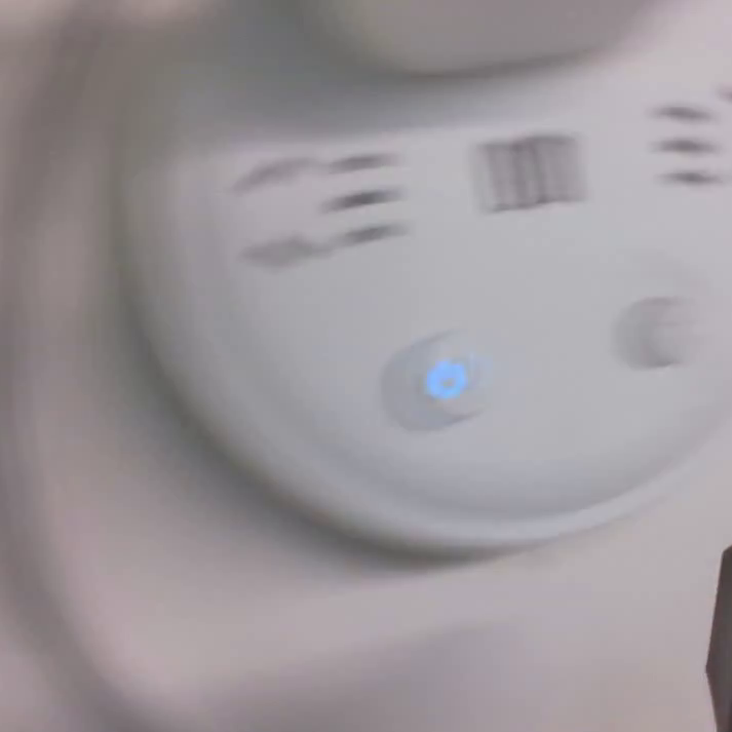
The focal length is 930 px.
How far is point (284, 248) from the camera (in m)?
0.17
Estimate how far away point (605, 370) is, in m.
0.18
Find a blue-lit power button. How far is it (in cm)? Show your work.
Position in the image: (440, 371)
Edge pixels: (384, 400), (492, 364)
Size in pixels = √((492 − 384)² + (400 − 364)²) = 114 px
Real size ≈ 2.2 cm
Distance from the camera = focal length × real size / size in pixels = 930 × 2.2 / 114 = 17.9 cm
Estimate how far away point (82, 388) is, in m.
0.19
